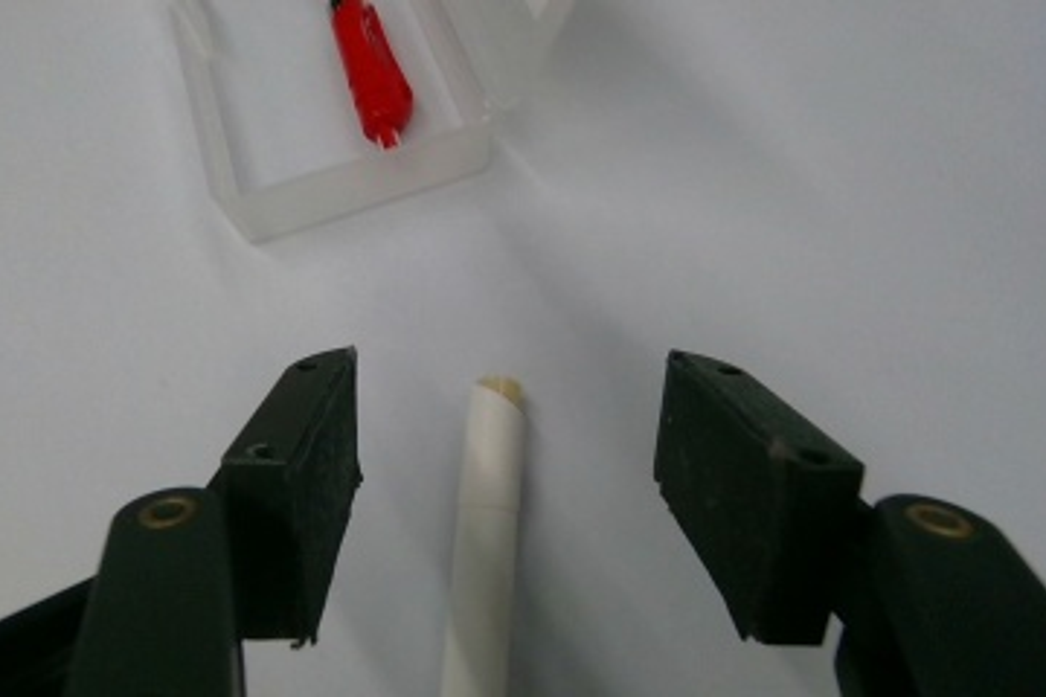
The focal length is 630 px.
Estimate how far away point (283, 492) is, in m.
0.068
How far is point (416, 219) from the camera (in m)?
0.168
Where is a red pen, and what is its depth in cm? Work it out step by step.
Pixel: (382, 91)
Endpoints: (350, 77), (397, 64)
Size in pixels = √((397 − 350)² + (77 − 64)²) = 49 px
Real size ≈ 1.4 cm
Distance from the camera = focal length × real size / size in pixels = 630 × 1.4 / 49 = 18.0 cm
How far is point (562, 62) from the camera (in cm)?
18.5
